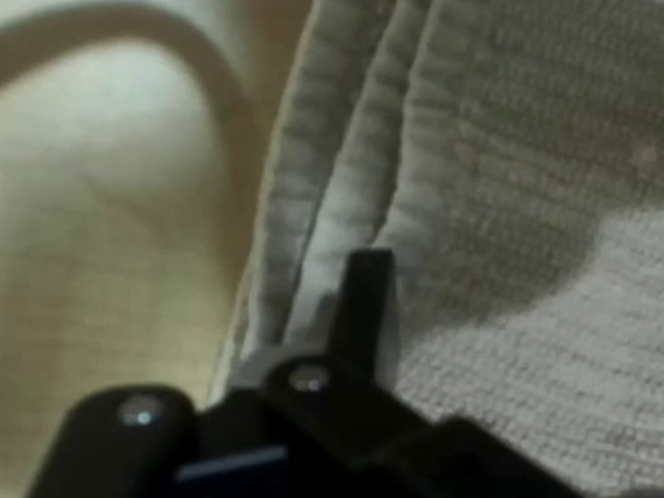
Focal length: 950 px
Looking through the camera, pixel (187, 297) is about 17.7 centimeters away.
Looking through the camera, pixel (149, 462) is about 10.5 centimeters away.
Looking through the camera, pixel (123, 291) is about 17.5 centimeters away.
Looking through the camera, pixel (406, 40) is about 17.9 centimeters away.
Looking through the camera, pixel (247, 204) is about 18.1 centimeters away.
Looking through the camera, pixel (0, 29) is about 17.4 centimeters away.
